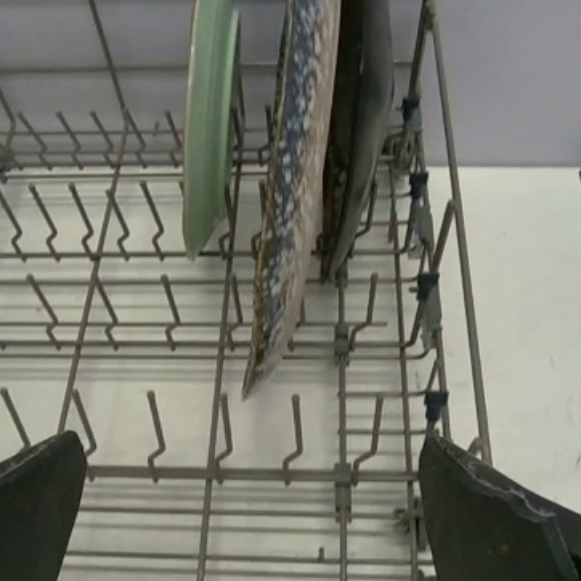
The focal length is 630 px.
Sideways, where's the mint green plate located at (x=217, y=20) compared to the fingertips in m? No need to be exact. -> The lateral move that lines the hand up with the mint green plate located at (x=217, y=20) is 0.03 m to the left.
What lateral offset do the fingertips have to make up to be aligned with the speckled plate located at (x=292, y=207) in m? No need to be exact. -> The left/right gap between the gripper fingers and the speckled plate located at (x=292, y=207) measures 0.01 m to the right.
Tell me the distance between the camera and the mint green plate located at (x=217, y=20). Answer in m. No need to be exact. -> The camera is separated from the mint green plate located at (x=217, y=20) by 0.36 m.
The speckled plate located at (x=292, y=207) — depth in m? No need to be exact. -> From where the picture was taken, the speckled plate located at (x=292, y=207) is about 0.24 m away.
